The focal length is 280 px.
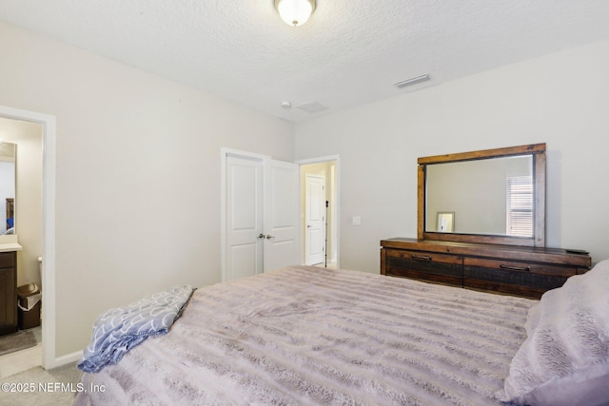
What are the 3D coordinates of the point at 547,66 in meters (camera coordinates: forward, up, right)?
(2.65, 1.28, 2.27)

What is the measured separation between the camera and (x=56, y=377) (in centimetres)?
222

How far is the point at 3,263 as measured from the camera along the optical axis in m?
2.88

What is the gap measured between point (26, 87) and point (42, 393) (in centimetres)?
231

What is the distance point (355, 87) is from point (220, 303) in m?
2.81

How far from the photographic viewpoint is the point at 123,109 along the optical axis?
276 centimetres

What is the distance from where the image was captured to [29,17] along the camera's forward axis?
2105mm

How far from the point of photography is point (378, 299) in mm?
1676

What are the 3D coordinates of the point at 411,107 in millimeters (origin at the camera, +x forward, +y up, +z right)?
(3488, 1170, 1316)

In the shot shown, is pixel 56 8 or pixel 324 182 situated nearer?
pixel 56 8

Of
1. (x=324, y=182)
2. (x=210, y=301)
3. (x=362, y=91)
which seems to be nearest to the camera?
(x=210, y=301)

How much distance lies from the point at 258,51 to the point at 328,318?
7.64 ft

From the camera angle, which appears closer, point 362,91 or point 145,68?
point 145,68

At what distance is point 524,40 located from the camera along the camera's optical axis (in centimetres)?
240

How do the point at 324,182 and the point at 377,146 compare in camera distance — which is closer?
the point at 377,146

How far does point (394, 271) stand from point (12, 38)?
12.9 ft

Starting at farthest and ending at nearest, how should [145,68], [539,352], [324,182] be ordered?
[324,182]
[145,68]
[539,352]

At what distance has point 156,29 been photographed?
2.25 metres

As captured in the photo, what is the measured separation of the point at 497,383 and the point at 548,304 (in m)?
0.57

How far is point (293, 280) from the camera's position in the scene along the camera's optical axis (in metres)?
2.15

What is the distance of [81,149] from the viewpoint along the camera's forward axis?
2504mm

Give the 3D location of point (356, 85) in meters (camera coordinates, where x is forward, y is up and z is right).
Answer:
(3.28, 1.36, 0.60)

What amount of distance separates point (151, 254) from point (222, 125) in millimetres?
1764
